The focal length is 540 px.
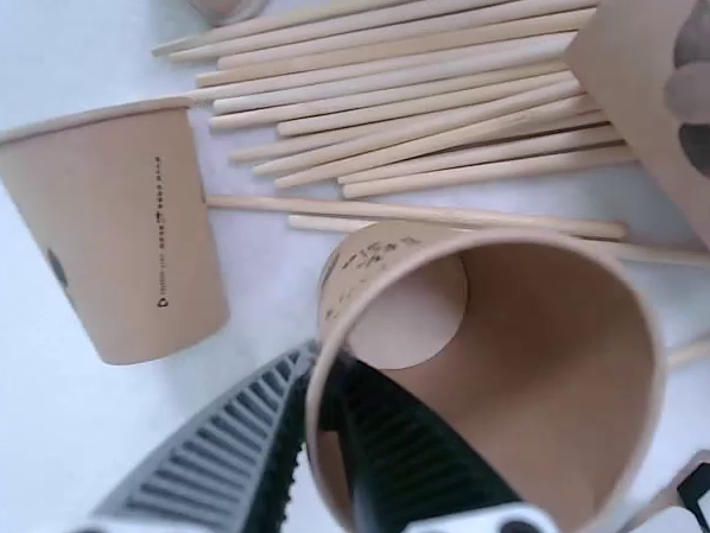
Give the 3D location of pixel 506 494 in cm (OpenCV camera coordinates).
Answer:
(2.4, 3.6, 8.6)

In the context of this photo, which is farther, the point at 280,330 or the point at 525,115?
the point at 280,330

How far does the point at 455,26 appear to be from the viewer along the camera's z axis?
0.179 m

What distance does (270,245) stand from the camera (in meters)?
0.214

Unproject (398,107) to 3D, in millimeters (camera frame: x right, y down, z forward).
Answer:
(15, -55, 187)

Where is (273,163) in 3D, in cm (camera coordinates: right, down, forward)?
(-3.1, -4.0, 20.5)

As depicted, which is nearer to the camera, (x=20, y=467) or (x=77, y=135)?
(x=77, y=135)

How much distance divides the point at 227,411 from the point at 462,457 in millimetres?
46

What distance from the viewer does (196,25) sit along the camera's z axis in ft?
0.668

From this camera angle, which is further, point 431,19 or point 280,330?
point 280,330

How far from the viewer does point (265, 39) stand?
0.194 metres

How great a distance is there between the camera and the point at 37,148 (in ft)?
0.454

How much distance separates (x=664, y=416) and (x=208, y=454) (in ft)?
0.527

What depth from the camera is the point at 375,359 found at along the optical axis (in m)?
0.207

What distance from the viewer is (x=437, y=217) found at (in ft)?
0.626

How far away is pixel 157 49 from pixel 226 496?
184 millimetres

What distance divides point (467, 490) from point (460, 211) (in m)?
0.118

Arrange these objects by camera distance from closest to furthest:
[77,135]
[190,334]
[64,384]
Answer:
[77,135] → [190,334] → [64,384]

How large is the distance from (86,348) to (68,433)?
0.048 meters

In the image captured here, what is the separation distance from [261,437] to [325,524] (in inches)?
5.97

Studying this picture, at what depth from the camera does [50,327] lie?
0.832 feet

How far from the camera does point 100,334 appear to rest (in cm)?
16.4

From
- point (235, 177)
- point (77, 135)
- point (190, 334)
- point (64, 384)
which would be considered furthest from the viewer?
point (64, 384)
